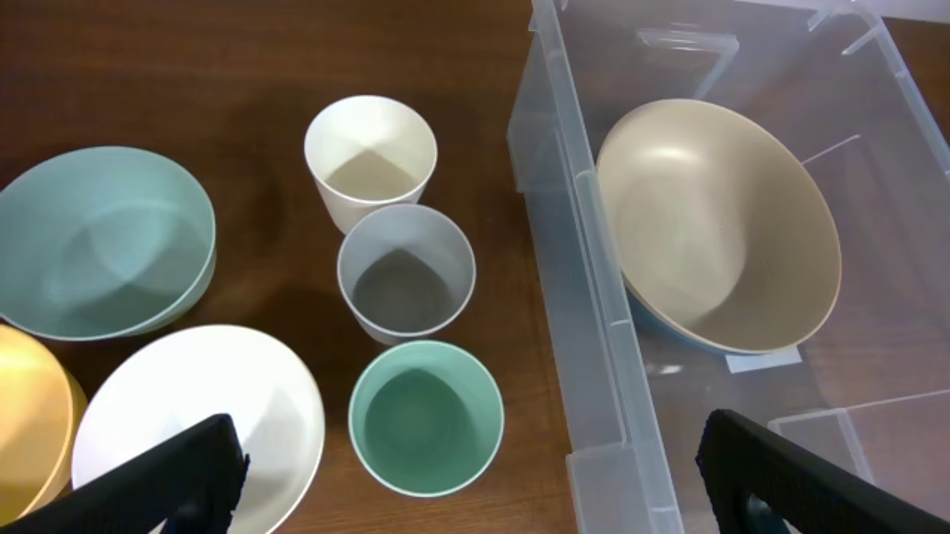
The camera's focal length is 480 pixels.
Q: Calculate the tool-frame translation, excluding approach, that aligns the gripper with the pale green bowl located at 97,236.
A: 0.249 m left, 0.047 m down
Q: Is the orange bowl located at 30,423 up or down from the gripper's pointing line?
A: down
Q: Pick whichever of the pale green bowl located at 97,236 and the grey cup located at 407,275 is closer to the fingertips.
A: the grey cup
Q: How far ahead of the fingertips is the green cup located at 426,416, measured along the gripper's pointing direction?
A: about 0.171 m
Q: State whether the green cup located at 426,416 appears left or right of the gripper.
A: left
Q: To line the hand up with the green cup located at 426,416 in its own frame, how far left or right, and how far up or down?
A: 0.033 m left, 0.154 m down
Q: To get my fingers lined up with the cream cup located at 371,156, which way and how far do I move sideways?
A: 0.076 m left
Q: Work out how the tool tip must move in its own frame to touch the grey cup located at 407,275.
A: 0.050 m left, 0.085 m down, 0.238 m forward
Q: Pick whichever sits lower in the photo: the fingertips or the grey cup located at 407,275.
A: the fingertips
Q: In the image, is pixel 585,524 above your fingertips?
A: no
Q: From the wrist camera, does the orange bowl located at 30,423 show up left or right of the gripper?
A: left
